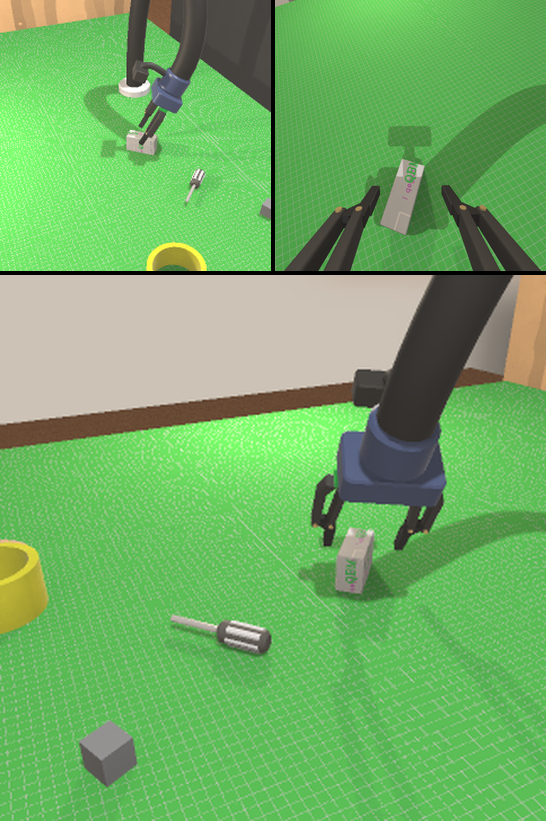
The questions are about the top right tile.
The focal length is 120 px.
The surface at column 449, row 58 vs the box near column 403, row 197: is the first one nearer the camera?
no
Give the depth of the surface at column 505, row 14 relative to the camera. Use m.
roughly 0.275 meters
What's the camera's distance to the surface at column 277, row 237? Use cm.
roughly 15.8 centimeters
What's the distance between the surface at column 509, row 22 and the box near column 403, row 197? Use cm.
roughly 39.8 centimeters
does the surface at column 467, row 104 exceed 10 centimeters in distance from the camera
yes
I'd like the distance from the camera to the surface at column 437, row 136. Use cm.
roughly 18.8 centimeters
